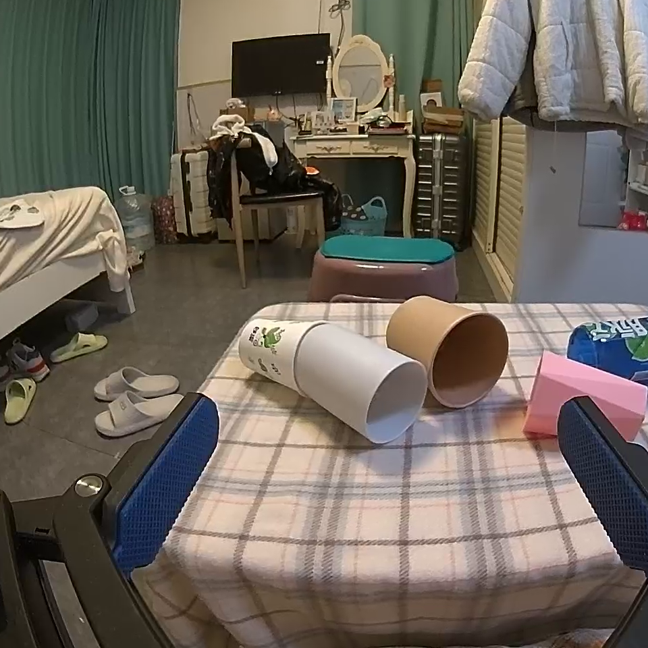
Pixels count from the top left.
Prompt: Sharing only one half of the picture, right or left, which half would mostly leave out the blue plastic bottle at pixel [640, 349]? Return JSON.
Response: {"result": "left"}

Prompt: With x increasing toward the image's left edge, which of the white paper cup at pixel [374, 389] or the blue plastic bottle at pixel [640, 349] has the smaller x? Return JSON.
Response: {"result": "the blue plastic bottle"}

